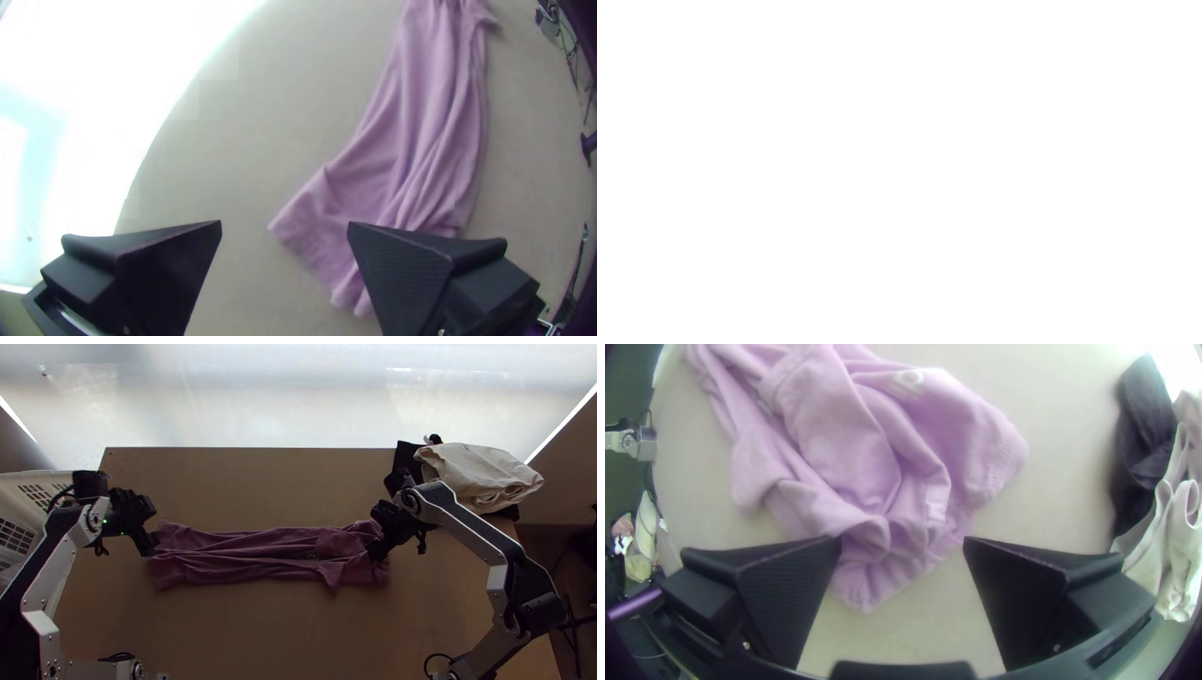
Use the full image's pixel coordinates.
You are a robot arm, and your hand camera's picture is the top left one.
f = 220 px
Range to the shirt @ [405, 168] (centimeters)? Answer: 18.5 cm
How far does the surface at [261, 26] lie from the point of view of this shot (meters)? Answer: 0.315 m
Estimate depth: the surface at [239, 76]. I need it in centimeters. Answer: 29.2 cm
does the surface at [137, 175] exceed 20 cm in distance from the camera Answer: Yes
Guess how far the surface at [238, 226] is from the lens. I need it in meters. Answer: 0.228 m
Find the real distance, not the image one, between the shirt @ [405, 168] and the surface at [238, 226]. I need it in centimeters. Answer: 18.4 cm
